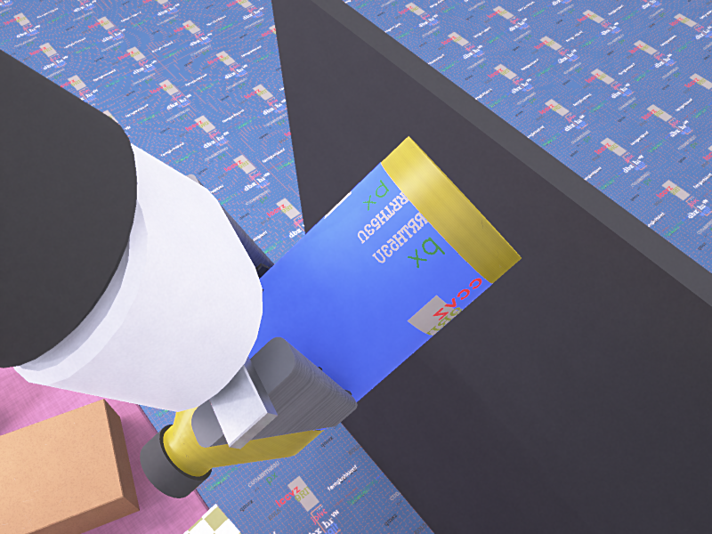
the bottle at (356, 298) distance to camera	10 inches.
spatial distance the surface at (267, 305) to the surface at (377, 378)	2 inches.
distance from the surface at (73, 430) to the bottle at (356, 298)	17 inches.
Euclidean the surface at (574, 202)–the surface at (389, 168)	9 inches.
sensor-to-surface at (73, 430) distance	23 inches.
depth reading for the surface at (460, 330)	27 inches.
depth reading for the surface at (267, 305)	10 inches.
